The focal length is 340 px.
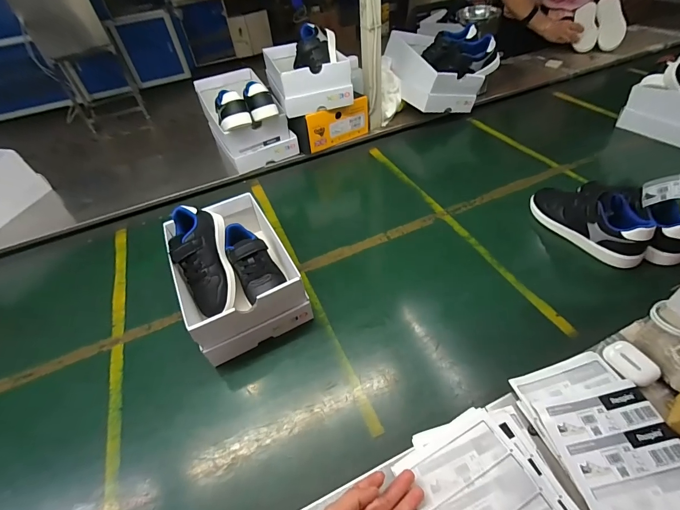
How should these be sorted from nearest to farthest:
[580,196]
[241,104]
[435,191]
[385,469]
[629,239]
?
1. [385,469]
2. [629,239]
3. [580,196]
4. [241,104]
5. [435,191]

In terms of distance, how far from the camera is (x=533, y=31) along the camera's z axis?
51.05 inches

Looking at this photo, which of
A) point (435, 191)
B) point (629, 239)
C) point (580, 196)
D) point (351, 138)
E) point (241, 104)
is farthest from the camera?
point (435, 191)

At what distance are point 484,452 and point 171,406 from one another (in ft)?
1.46

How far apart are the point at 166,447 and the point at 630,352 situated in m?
0.65

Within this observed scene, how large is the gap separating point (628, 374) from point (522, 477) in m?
0.21

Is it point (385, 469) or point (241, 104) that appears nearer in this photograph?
point (385, 469)

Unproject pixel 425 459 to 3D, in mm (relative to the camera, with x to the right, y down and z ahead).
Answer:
(102, 245, 404)

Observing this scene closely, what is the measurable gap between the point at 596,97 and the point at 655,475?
1.46 m

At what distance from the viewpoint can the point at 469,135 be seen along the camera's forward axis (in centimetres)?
106.9

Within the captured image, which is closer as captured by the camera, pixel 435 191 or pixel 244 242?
pixel 244 242

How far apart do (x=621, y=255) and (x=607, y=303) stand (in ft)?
0.30

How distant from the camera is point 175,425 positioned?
495 mm

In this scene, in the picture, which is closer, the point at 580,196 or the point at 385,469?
the point at 385,469

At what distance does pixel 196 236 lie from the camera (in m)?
0.58

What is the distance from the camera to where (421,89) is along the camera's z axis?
3.178ft

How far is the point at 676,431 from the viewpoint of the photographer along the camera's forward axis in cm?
39.8

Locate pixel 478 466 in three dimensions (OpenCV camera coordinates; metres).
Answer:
(0.162, 0.247, 0.394)

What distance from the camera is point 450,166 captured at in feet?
3.76

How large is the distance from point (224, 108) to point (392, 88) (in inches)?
20.17

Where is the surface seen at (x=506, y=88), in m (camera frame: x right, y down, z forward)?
(0.664, -0.664, 1.344)

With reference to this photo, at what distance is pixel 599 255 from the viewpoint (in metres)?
0.63

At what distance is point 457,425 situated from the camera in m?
0.43
